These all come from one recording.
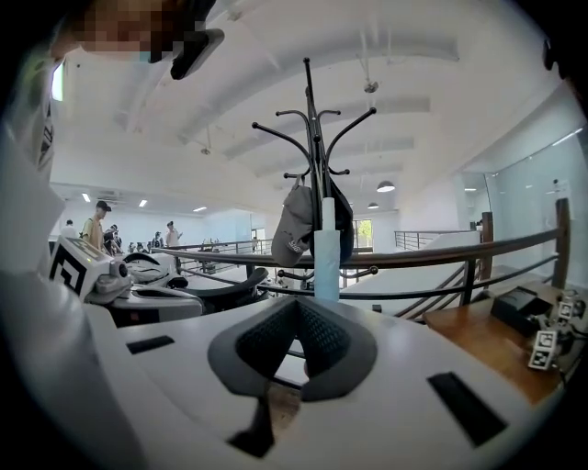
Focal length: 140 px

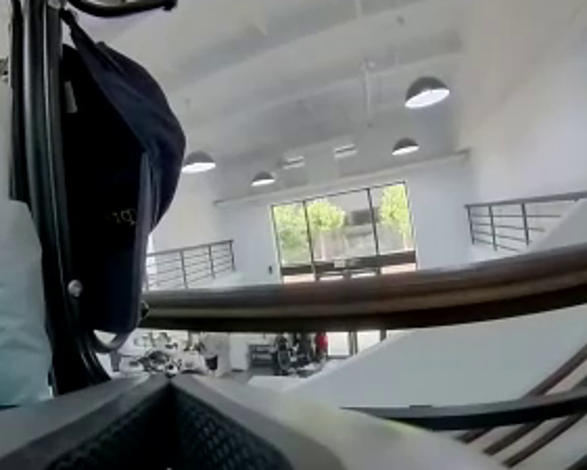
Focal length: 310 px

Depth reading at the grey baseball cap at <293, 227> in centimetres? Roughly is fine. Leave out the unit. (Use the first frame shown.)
38
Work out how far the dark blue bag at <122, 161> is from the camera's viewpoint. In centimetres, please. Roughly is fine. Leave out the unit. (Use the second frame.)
22
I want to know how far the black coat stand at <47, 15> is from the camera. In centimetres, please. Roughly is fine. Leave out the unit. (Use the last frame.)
17
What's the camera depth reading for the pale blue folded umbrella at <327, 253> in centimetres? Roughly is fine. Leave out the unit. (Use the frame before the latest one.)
31
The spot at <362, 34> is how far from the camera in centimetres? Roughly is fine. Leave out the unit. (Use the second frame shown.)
380
